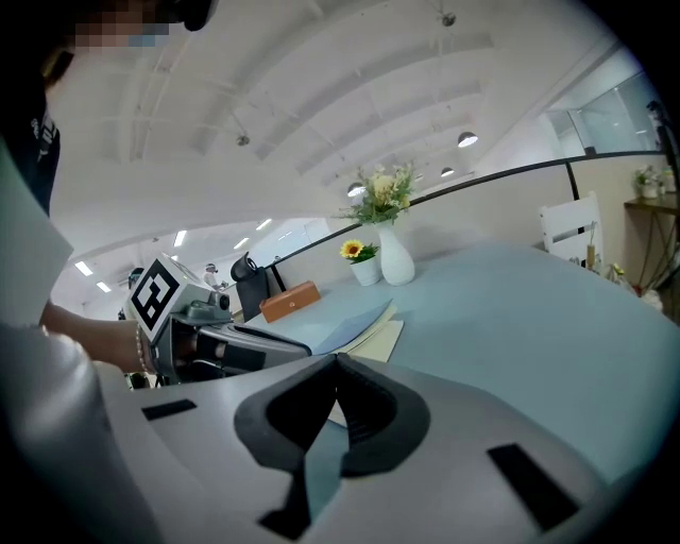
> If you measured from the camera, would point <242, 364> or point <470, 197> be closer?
point <242, 364>
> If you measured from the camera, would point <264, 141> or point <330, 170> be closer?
point <264, 141>
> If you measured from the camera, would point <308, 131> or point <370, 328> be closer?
point <370, 328>
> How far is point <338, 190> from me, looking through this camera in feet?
16.3 ft
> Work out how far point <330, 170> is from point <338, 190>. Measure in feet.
2.5 ft
